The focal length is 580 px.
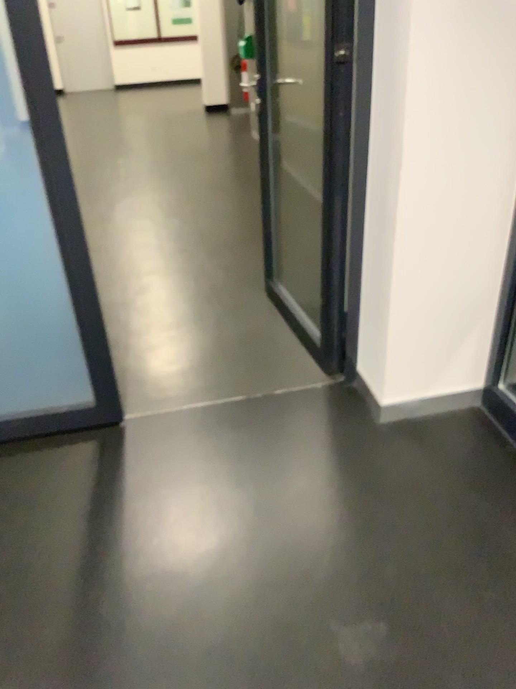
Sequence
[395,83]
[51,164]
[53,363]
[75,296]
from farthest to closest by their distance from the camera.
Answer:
[53,363] → [75,296] → [51,164] → [395,83]

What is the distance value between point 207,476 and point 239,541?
0.30 m

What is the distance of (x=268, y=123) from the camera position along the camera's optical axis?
2.74m

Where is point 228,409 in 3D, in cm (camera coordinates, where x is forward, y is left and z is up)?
(228, 11, -28)

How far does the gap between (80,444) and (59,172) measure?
964 millimetres

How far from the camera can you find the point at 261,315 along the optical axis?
296 centimetres

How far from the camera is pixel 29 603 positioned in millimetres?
1562

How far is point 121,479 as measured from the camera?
1956 mm

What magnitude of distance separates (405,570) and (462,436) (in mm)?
640

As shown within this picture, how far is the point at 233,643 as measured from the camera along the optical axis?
1.43 meters

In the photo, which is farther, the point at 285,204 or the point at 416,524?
the point at 285,204

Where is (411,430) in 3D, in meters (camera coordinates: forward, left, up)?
(2.11, -0.56, -0.34)

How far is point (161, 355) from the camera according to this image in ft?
8.66

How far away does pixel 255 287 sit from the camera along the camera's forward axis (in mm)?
3254

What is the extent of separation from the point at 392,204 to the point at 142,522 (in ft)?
4.07

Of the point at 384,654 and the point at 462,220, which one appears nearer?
the point at 384,654

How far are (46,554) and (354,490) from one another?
0.96 m

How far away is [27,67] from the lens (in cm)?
162

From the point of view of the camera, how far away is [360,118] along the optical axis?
6.49ft

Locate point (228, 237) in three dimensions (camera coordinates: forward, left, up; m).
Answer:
(4.00, 0.20, 0.69)

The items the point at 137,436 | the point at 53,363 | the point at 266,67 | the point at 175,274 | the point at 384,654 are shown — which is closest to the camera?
the point at 384,654

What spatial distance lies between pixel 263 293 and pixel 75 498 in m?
1.62

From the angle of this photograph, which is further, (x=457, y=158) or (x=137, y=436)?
(x=137, y=436)
